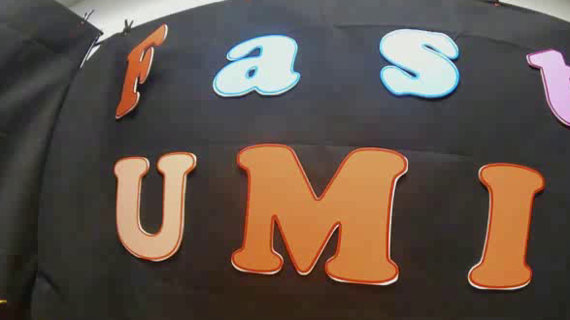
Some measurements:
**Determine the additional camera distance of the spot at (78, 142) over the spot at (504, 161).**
166 millimetres

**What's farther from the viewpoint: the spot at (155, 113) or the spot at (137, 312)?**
the spot at (155, 113)

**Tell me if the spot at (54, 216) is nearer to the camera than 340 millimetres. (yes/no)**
no

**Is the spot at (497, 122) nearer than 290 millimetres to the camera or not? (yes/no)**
no

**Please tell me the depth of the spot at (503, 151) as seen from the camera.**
598 millimetres

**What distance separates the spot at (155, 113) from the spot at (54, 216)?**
422 millimetres

